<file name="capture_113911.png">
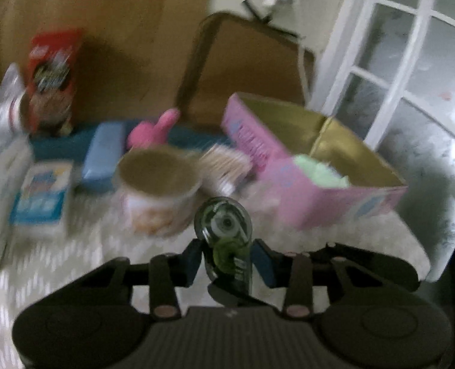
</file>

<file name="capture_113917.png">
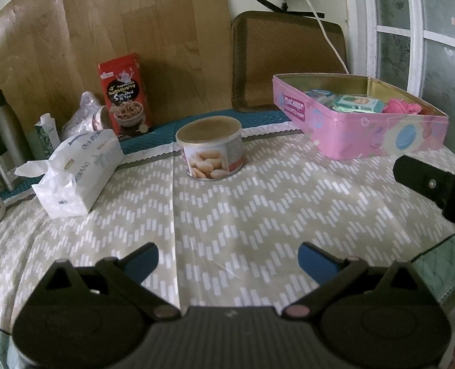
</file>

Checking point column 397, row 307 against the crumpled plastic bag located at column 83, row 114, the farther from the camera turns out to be the crumpled plastic bag located at column 83, row 114.
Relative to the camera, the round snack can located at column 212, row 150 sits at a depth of 0.239 metres.
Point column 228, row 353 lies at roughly 0.041 metres from the camera.
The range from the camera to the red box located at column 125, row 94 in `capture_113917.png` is 0.385 metres.
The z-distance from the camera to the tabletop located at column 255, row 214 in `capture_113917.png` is 0.209 metres.
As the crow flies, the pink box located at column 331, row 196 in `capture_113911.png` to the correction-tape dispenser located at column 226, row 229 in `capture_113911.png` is 0.145 metres.
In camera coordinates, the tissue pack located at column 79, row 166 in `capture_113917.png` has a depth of 0.242 metres.
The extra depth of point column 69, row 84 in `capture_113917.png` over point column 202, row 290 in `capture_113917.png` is 0.258 metres.
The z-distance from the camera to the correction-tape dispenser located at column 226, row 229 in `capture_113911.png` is 0.141 metres.
